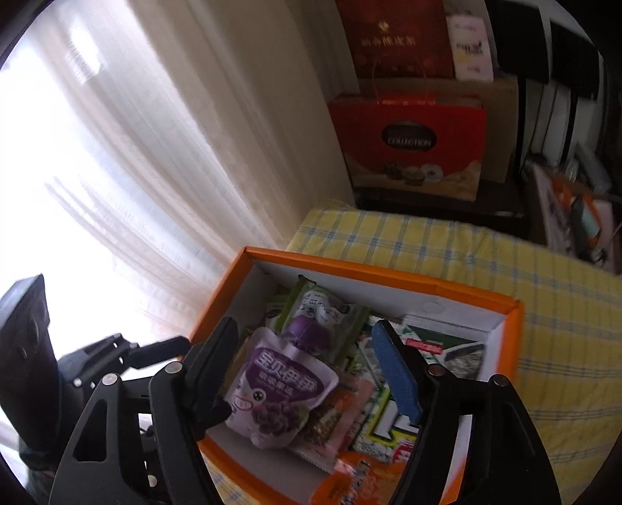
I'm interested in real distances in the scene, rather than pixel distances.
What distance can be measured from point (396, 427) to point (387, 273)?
0.123 m

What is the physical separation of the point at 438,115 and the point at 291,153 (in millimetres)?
294

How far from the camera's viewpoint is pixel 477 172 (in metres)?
0.388

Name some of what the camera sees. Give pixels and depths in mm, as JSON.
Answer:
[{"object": "box", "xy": [350, 267], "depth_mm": 177}]

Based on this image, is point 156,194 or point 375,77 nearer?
point 156,194

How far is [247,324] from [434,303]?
18.6 cm

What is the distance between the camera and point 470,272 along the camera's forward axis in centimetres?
20.5

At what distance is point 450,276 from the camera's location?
21.2 cm

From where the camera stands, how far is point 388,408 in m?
0.153

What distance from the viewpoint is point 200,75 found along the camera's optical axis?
0.534ft

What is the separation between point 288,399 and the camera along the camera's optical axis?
16.4 centimetres

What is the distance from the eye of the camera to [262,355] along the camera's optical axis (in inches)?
6.96

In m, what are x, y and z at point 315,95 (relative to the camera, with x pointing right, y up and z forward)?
(0.017, 0.254, 0.311)

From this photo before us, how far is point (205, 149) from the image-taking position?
228 mm

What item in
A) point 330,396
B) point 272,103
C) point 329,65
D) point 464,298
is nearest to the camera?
point 464,298

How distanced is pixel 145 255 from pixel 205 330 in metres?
0.199

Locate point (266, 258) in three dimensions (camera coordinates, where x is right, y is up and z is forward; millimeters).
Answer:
(-37, -1, 228)

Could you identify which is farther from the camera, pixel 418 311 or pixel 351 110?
pixel 351 110
